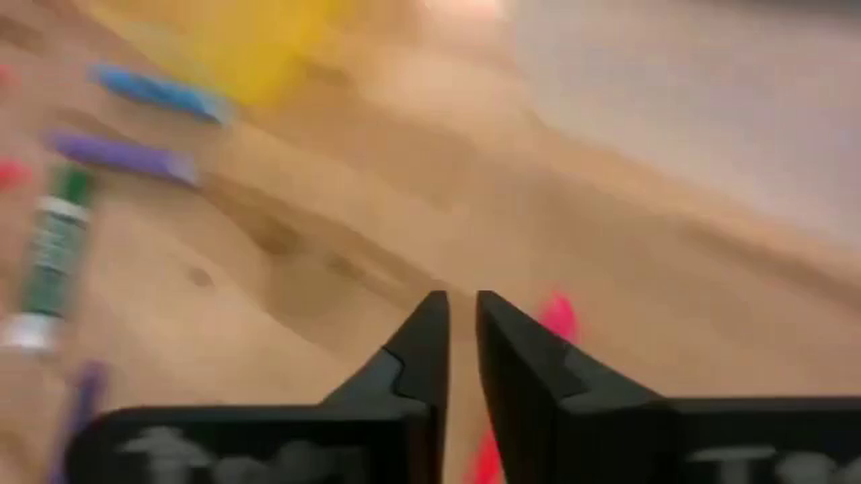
which direction in depth does the green-and-white marker at pixel (63, 207) travel to get to the pink marker at pixel (489, 464): farther from the camera or closer to it?
=> Closer
Moving the pink marker at pixel (489, 464) horizontally to reach the purple marker at pixel (94, 149): right or left?
=> Left
State whether the gripper appears to the left or right of the green-and-white marker at pixel (63, 207) in the photo.
=> Right
Tell me whether the pink marker at pixel (489, 464) needs to go down or up in the image to reach the purple marker at pixel (94, 149).
=> Up
In the image, going from the pink marker at pixel (489, 464) to the green-and-white marker at pixel (63, 207), is the direction up or down?
=> Up
The pink marker at pixel (489, 464) stays put while the purple marker at pixel (94, 149) is moved to it. Is that move closer to the camera or farther from the camera?
=> Closer
